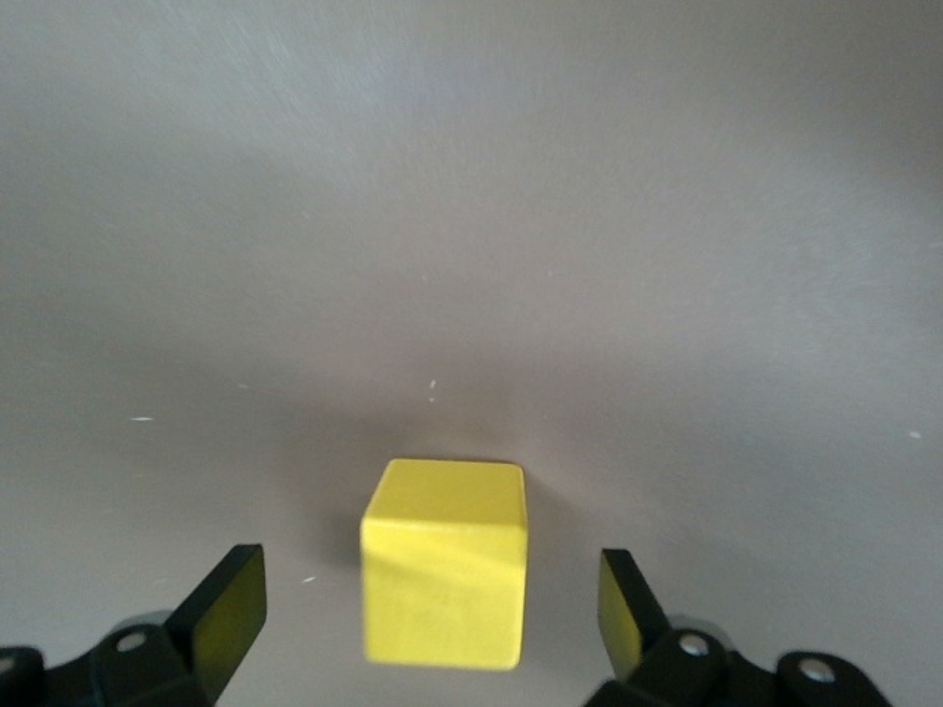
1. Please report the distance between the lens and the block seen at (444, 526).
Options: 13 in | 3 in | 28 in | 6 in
6 in
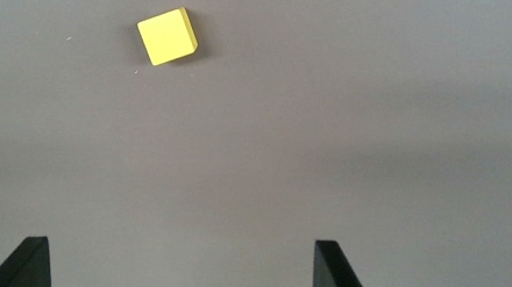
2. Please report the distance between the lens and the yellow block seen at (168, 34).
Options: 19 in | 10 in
19 in
